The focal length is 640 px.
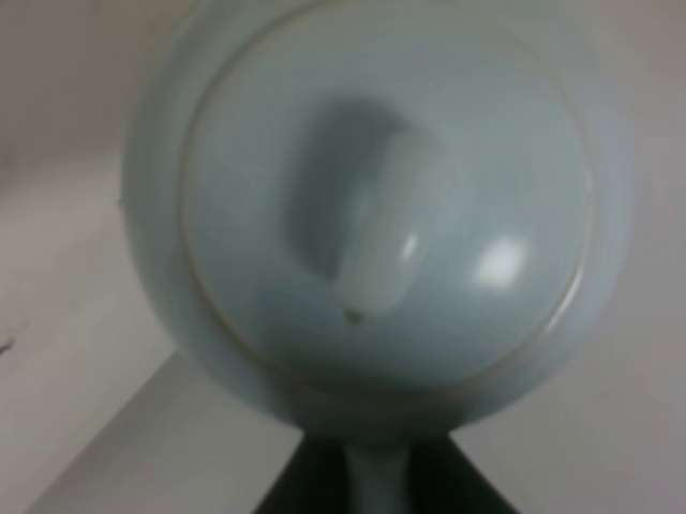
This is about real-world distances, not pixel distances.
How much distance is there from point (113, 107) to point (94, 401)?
29.2 centimetres

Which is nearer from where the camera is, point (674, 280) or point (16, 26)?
point (16, 26)

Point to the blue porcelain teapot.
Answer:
(386,213)

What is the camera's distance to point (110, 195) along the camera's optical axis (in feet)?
0.798

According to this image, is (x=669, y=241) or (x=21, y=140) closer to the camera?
(x=21, y=140)

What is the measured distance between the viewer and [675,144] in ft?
1.228

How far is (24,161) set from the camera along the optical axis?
0.189 meters

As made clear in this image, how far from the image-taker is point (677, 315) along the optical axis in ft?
1.440

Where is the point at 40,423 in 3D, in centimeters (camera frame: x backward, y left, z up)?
(-39.2, 18.0, -9.7)

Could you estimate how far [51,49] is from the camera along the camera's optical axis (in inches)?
6.46

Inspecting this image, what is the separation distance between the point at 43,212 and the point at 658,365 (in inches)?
16.30

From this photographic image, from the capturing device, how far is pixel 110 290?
1.045ft

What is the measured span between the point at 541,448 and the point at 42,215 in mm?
398

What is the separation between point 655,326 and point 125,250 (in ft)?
1.153

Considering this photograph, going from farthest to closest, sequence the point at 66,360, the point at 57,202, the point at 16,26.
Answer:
the point at 66,360
the point at 57,202
the point at 16,26

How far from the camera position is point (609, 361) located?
1.522ft

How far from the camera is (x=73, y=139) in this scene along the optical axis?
0.199 meters

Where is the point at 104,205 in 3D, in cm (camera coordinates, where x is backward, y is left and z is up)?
(-24.5, 8.9, 2.1)
